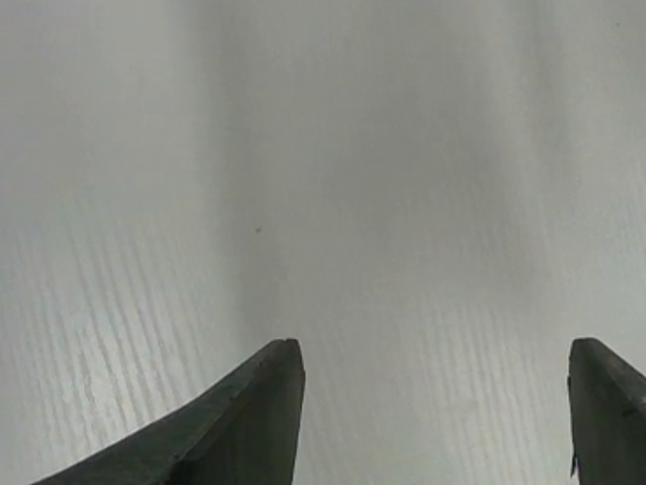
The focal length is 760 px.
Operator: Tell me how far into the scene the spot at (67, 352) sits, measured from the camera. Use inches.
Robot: Close to 10.9 inches.
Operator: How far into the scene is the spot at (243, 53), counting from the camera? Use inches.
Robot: Roughly 11.3 inches from the viewpoint.
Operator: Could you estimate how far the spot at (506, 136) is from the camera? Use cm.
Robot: About 29.5 centimetres from the camera.
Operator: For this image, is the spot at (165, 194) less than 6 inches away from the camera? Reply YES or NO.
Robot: NO
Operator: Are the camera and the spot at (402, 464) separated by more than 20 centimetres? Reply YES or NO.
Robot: YES
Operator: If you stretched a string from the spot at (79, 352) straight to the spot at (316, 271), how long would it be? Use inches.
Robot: approx 3.4 inches
